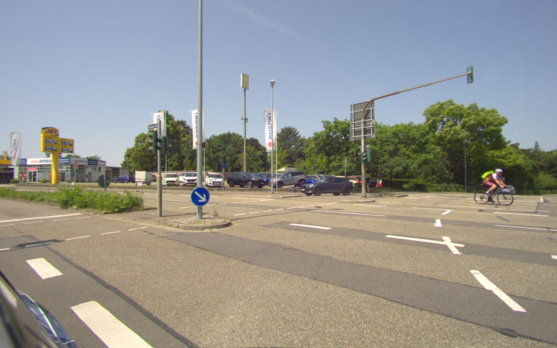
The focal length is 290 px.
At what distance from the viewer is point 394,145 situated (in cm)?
3487

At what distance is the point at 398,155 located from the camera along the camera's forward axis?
35.9m

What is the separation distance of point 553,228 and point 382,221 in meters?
4.24

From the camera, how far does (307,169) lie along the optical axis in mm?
50218

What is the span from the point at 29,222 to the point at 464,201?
2000 cm

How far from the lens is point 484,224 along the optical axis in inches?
326

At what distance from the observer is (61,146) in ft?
139

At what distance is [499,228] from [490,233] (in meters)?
0.96

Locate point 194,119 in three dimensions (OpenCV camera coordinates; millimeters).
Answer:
(-7977, -5265, 29050)

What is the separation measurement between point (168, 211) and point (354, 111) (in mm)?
13389

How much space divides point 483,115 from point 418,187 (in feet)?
55.8

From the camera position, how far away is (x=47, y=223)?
382 inches

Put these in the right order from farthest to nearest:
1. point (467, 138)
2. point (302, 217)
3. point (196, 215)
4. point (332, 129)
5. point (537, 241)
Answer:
point (467, 138), point (332, 129), point (196, 215), point (302, 217), point (537, 241)

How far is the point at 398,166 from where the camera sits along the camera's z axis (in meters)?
33.8

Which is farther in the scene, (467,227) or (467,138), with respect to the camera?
(467,138)

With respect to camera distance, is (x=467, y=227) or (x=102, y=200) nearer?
(x=467, y=227)

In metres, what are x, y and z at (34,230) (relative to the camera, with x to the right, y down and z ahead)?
(-6.95, 1.61, 8.40)

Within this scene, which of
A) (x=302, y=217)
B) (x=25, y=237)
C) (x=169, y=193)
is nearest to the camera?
(x=25, y=237)

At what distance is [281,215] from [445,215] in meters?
5.87

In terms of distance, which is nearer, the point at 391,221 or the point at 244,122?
the point at 391,221

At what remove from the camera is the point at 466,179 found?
2031 inches

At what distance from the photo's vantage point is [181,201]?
58.8 ft

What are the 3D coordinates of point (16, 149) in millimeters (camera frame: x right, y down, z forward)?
(-39493, -3501, 44364)
